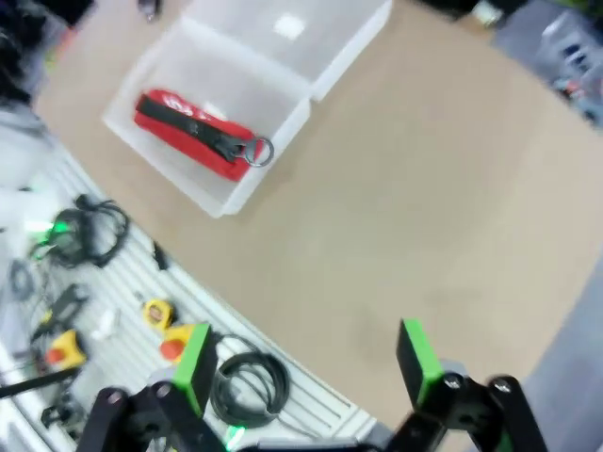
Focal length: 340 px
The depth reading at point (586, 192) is 16in.
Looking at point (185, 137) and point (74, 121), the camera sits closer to point (185, 137).
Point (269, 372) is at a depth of 24in.
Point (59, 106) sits 24in from the camera.
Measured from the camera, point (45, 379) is 20in away.
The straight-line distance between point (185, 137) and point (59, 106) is 17in.
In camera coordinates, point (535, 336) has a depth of 16in.
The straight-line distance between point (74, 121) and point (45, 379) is 22in.
